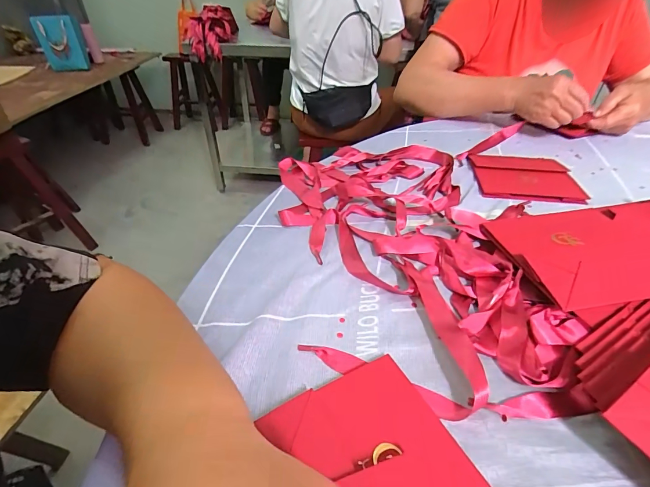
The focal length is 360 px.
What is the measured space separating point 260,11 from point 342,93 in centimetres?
131.3

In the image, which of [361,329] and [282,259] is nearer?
[361,329]

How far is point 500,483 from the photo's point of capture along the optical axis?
0.228 meters

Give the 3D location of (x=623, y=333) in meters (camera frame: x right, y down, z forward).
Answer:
(0.243, 0.073, 0.289)

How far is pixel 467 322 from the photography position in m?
0.313

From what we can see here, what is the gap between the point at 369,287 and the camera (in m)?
0.364

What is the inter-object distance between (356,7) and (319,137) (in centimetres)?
47.5

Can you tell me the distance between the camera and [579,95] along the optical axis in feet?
1.993

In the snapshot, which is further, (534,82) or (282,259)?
(534,82)

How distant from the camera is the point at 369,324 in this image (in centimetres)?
32.8

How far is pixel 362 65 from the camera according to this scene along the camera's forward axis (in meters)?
1.287

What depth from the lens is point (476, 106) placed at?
0.727 m

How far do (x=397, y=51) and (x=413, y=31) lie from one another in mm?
237

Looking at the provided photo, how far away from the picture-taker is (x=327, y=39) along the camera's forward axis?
1253mm

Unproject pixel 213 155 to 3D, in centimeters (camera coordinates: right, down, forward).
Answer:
(-77.7, -61.8, 248.4)

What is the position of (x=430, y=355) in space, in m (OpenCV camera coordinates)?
(0.090, 0.095, 0.302)

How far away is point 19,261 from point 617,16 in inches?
40.12

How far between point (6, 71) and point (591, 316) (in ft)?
6.587

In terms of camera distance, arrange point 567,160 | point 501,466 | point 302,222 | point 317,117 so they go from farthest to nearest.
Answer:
point 317,117 → point 567,160 → point 302,222 → point 501,466

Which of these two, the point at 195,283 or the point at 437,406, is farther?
the point at 195,283

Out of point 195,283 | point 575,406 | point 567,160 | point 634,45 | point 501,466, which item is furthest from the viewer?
point 634,45

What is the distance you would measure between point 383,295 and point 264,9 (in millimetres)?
2393

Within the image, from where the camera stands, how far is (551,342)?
29.8 cm
